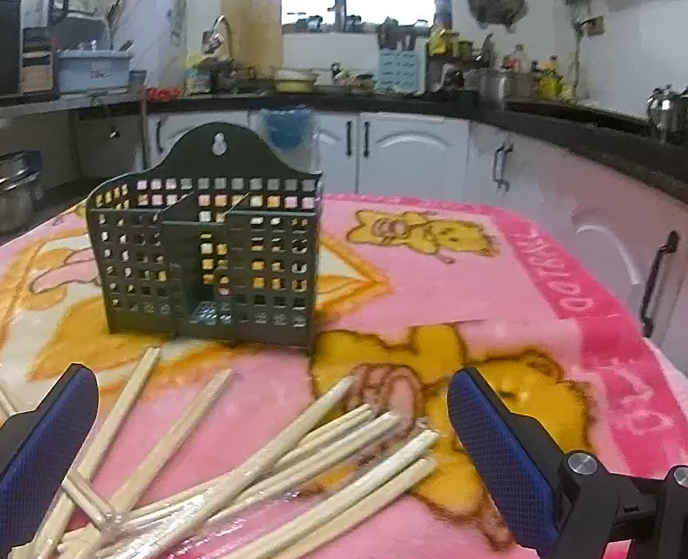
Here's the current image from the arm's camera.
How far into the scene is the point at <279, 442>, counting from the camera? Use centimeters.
22.2
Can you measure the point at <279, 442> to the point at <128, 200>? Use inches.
9.8
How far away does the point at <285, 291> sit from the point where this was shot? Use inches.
11.9
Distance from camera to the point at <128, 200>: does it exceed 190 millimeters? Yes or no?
Yes.
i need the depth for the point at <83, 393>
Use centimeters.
9.0
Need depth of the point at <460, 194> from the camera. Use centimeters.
153.6
